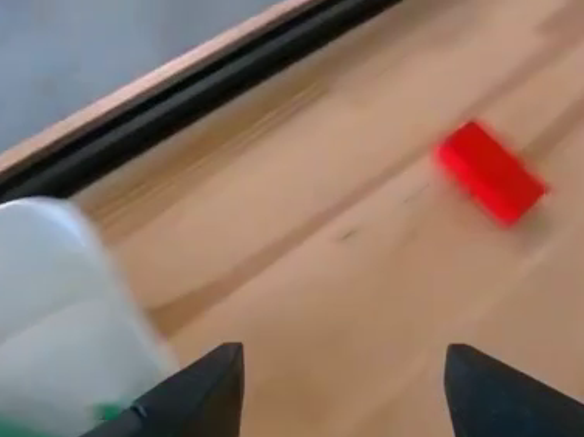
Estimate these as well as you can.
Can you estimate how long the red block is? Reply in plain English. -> About 0.058 m, I think.
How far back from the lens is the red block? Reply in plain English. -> Roughly 0.273 m from the viewpoint.
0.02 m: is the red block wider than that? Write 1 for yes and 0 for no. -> 1
